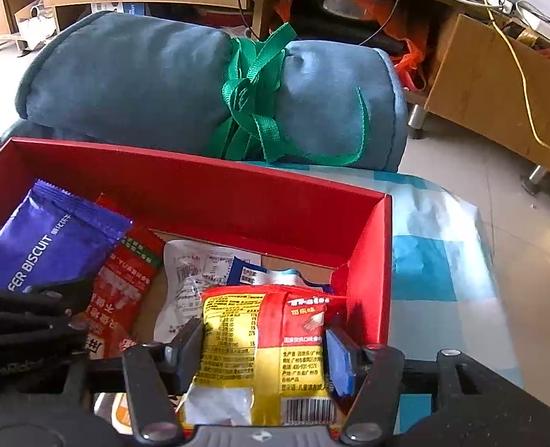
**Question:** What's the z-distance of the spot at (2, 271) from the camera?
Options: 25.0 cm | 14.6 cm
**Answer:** 14.6 cm

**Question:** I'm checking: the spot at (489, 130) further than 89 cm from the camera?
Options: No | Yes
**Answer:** No

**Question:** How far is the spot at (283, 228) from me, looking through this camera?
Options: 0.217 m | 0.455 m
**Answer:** 0.217 m

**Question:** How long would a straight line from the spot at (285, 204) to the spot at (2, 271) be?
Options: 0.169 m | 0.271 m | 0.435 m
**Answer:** 0.169 m

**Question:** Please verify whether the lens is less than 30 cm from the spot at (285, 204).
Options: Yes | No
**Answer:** Yes

